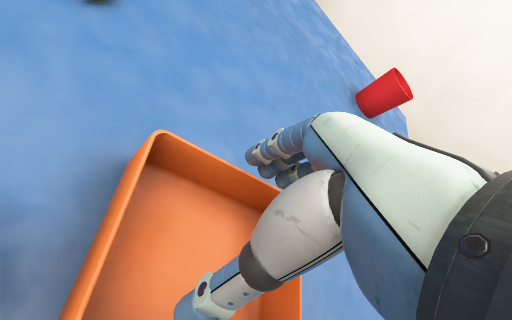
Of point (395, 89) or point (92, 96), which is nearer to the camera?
point (92, 96)

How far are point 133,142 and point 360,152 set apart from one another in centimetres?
18.7

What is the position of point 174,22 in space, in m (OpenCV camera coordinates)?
(-0.092, -0.155, 0.303)

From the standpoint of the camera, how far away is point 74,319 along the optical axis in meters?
0.112

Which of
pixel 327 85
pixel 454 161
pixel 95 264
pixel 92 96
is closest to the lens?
pixel 454 161

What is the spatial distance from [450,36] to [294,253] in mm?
1890

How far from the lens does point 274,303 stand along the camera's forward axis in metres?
0.211

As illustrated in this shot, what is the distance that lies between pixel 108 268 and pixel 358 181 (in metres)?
0.165

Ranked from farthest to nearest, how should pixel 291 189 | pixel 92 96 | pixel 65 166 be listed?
pixel 92 96, pixel 65 166, pixel 291 189

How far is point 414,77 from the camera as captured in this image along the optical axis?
5.481 ft

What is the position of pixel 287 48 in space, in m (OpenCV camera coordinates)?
(0.055, -0.195, 0.468)

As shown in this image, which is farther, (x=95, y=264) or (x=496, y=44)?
(x=496, y=44)

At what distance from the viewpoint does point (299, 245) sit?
78mm

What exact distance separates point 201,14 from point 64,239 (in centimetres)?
30.0

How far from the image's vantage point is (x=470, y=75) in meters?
1.569

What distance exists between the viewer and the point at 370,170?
0.222 ft

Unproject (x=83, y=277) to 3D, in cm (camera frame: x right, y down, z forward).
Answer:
(-8.8, 6.0, 13.6)

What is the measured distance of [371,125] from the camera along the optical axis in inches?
3.71

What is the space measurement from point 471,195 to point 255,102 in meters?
0.304

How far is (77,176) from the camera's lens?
0.178m

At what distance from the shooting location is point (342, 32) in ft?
5.346

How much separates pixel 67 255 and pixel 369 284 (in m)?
0.171

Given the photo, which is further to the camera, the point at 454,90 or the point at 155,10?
the point at 454,90
